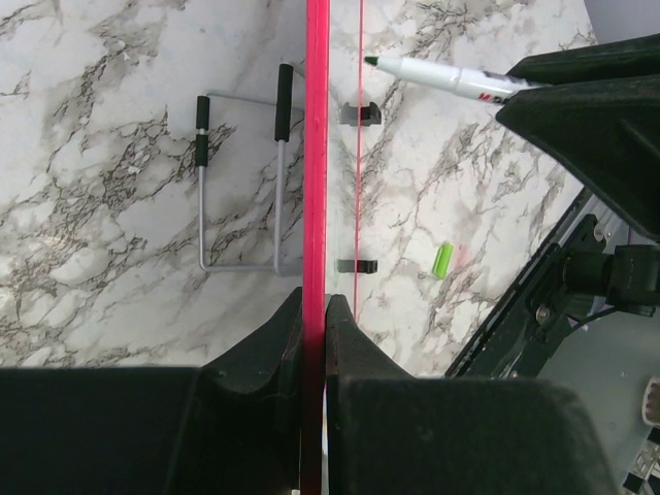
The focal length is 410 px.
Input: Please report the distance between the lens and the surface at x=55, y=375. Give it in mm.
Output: I'd estimate 34 millimetres.
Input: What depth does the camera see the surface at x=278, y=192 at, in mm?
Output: About 374 millimetres from the camera.
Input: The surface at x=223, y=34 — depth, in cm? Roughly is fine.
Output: Estimated at 34 centimetres.
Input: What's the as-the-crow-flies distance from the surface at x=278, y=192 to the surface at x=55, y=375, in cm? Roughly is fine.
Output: approx 35 centimetres
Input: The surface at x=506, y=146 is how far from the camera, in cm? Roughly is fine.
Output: I'd say 53 centimetres.
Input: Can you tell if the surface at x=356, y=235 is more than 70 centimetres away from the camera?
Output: No.
